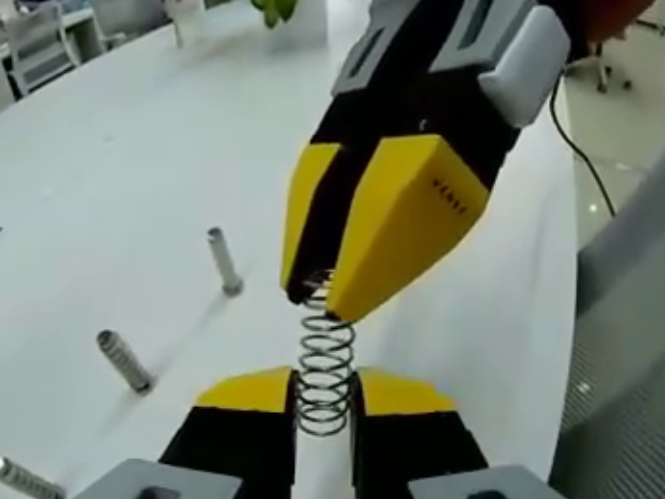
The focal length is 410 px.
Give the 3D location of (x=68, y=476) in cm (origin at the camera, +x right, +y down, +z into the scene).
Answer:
(-16.8, 15.7, 19.4)

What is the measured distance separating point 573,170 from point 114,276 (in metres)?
0.465

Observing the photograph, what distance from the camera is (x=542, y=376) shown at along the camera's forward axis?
22.9cm

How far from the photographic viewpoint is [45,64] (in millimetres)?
2117

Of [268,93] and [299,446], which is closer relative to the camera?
[299,446]

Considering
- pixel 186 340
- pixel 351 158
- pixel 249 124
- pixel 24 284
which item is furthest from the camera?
pixel 249 124

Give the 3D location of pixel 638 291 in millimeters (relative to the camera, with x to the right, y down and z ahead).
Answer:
(227, 42, 241)

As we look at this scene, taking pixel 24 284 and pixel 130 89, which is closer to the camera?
pixel 24 284

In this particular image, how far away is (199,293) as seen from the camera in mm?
308

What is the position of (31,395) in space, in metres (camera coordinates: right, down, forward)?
(-0.226, 0.123, 0.236)

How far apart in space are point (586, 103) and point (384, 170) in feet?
9.410

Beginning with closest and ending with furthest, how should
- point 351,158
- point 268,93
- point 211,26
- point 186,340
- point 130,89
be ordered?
point 351,158 < point 186,340 < point 268,93 < point 130,89 < point 211,26

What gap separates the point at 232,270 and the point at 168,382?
0.095 meters

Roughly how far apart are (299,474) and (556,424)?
0.495 ft

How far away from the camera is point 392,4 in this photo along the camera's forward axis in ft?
0.448

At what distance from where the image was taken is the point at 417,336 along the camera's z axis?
0.265 metres

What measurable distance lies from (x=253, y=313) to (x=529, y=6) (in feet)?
0.849

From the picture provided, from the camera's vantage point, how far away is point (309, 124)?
493 mm

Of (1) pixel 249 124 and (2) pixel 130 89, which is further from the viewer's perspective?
(2) pixel 130 89

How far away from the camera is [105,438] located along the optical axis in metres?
0.218

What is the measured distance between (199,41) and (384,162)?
0.956 m

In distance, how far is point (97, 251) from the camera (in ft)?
1.148

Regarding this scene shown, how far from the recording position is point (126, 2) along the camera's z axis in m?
1.983
